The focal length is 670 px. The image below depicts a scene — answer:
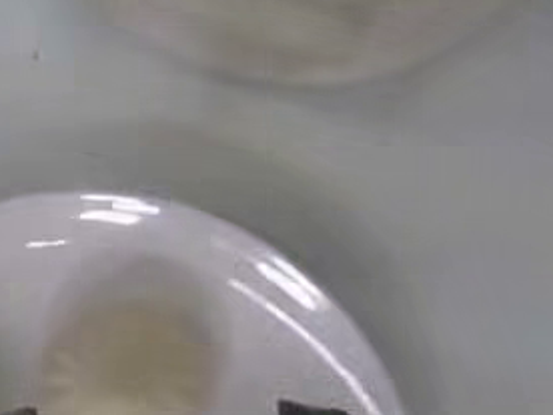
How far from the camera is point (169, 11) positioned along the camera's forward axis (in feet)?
1.19

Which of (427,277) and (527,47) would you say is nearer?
(427,277)

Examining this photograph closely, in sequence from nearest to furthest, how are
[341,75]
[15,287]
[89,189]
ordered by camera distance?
[15,287] → [89,189] → [341,75]

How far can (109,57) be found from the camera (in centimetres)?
35.1

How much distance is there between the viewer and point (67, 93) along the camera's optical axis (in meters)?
0.34

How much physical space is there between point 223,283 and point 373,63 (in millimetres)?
149

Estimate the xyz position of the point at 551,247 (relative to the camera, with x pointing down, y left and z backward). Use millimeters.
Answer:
(23, -142, -385)

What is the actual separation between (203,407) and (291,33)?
20.1 centimetres

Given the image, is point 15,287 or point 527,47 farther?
point 527,47

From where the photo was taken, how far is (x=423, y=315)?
0.36m

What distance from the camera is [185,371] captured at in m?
0.32

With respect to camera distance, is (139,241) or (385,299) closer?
(139,241)

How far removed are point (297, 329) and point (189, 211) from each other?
0.255 feet

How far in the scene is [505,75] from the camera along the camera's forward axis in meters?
0.40

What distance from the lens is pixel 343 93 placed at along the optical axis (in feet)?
1.24

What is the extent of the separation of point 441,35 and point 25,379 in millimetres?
287

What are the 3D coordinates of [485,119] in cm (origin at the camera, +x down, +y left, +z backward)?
(-4.6, -10.9, -39.2)

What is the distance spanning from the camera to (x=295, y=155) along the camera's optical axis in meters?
0.36

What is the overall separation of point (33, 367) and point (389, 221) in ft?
0.65

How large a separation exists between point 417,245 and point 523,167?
0.07 metres

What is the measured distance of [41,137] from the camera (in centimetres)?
33.4

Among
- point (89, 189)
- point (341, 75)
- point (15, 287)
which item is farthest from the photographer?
point (341, 75)

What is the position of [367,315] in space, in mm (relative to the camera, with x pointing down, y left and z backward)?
(56, -45, -353)
